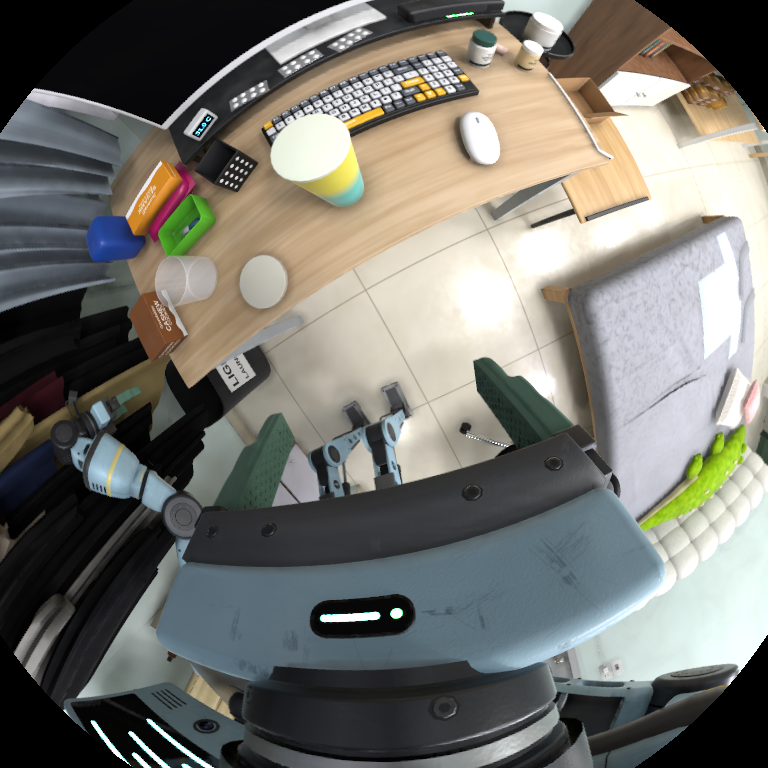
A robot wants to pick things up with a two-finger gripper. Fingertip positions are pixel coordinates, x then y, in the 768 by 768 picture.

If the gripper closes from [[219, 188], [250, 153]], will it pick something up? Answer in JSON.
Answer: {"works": true}

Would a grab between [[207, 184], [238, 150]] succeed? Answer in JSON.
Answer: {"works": false, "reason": "misses"}

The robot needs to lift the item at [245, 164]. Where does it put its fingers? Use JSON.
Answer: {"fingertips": [[221, 192], [249, 151]]}

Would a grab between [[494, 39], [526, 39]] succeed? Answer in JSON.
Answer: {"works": false, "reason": "misses"}

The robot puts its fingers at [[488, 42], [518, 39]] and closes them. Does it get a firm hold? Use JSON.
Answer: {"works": false, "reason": "misses"}

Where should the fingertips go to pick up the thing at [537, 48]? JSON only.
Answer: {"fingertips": [[513, 48], [542, 63]]}

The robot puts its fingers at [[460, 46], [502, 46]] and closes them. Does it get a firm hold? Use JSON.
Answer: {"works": true}

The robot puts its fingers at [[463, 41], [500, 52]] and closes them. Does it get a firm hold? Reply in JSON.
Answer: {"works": true}

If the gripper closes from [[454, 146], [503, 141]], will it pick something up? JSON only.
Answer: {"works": true}

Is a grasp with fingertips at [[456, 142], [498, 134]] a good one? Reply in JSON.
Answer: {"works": true}

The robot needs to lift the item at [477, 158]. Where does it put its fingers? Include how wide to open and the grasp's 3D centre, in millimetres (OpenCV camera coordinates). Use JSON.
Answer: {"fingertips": [[455, 140], [500, 141]], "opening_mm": 81, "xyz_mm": [159, -410, 317]}

